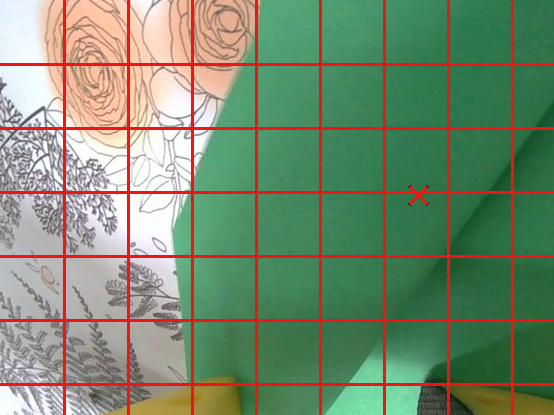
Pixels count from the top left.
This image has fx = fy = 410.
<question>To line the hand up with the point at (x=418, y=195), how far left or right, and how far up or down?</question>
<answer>right 0.012 m, up 0.050 m</answer>
